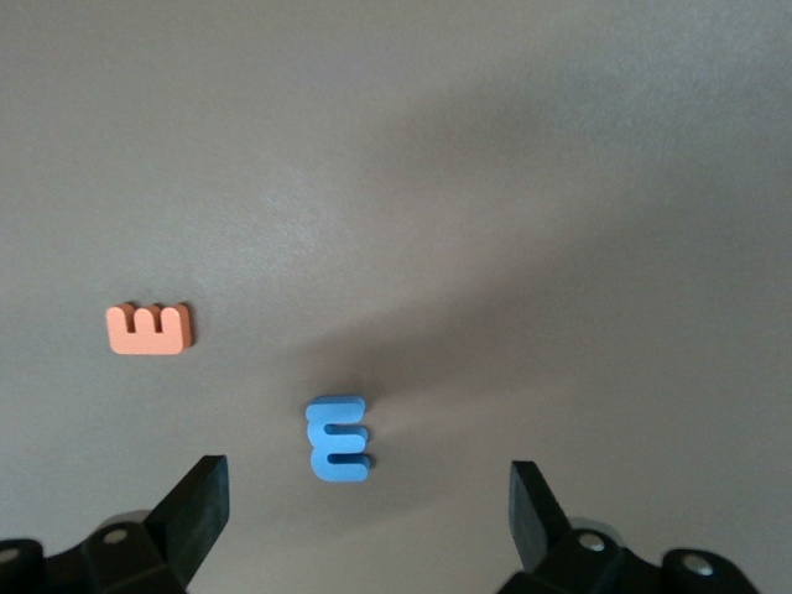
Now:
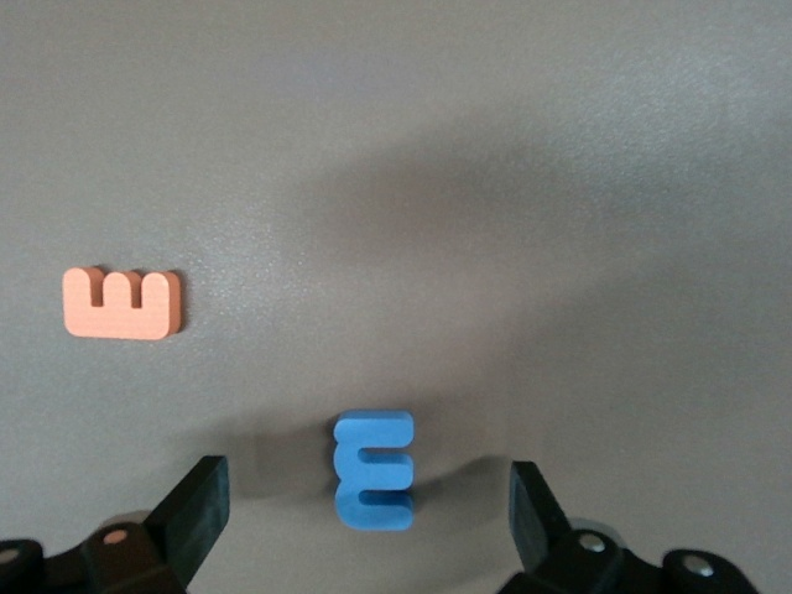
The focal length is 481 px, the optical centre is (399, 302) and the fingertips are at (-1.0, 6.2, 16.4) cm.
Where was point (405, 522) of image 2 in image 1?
[363, 475]
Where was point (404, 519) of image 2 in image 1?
[362, 473]
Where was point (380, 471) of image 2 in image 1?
[341, 440]
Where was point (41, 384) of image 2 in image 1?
[98, 387]
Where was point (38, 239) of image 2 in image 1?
[85, 281]
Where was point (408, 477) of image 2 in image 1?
[362, 444]
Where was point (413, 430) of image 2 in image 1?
[364, 410]
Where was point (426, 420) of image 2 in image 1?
[382, 394]
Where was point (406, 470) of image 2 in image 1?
[360, 439]
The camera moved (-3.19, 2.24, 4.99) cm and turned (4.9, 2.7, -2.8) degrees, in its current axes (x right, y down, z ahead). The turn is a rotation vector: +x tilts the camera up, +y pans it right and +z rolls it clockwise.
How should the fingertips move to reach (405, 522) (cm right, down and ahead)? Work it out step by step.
In image 1: (363, 475)
Lens distortion: small
Corrected for the turn = (363, 475) rotated by (-4.9, -2.7, 2.8) degrees = (329, 521)
Parallax in x = 329 - 405 = -76 px
Pixels from centre = 329 - 399 = -70 px
Depth = (focal length × move right - pixels from centre × move ahead) / parallax = (481 × (-3.19) - (-70) × 4.99) / (-76) = (-1534.39 - (-349.3)) / (-76) = -1185.09 / (-76) = 15.6 cm
Right of the camera = (x - centre x) × depth / focal length = (405 - 399) × 15.6 / 481 = 0.2 cm
Down from the camera = (y - centre y) × depth / focal length = (522 - 302) × 15.6 / 481 = 7.1 cm
Offset = (right, down, depth) - fingertips = (0.2, 7.1, 15.6) - (-1.0, 6.2, 16.4) = (1.2, 0.9, -0.8) cm
Between the fingers? yes
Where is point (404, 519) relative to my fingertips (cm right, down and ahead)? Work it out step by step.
In image 1: (362, 473)
Lens distortion: small
Corrected for the turn = (362, 473) rotated by (-4.9, -2.7, 2.8) degrees = (328, 519)
Parallax in x = 328 - 404 = -76 px
Pixels from centre = 328 - 399 = -71 px
Depth = (focal length × move right - pixels from centre × move ahead) / parallax = (481 × (-3.19) - (-71) × 4.99) / (-76) = (-1534.39 - (-354.29)) / (-76) = -1180.1 / (-76) = 15.5 cm
Right of the camera = (x - centre x) × depth / focal length = (404 - 399) × 15.5 / 481 = 0.2 cm
Down from the camera = (y - centre y) × depth / focal length = (519 - 302) × 15.5 / 481 = 7.0 cm
Offset = (right, down, depth) - fingertips = (0.2, 7.0, 15.5) - (-1.0, 6.2, 16.4) = (1.2, 0.8, -0.9) cm
Between the fingers? yes
